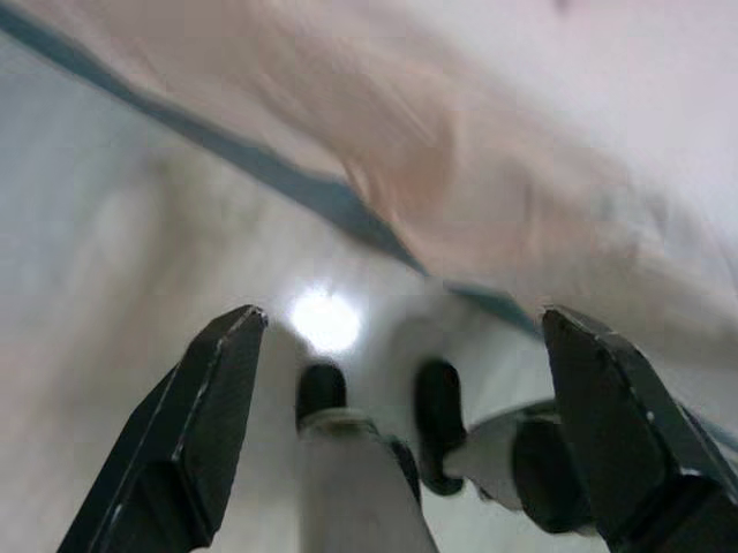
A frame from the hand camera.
- the spot at pixel (611, 423) camera depth: 8 centimeters.
- camera range to the spot at pixel (629, 474): 8 centimeters.
- viewer distance to the spot at pixel (356, 349): 67 centimeters.
- dist the spot at pixel (629, 474) to the spot at pixel (54, 323): 70 centimeters.
- the spot at pixel (617, 392) depth (from camera): 8 centimeters.
- the spot at pixel (95, 279) depth (from camera): 62 centimeters.
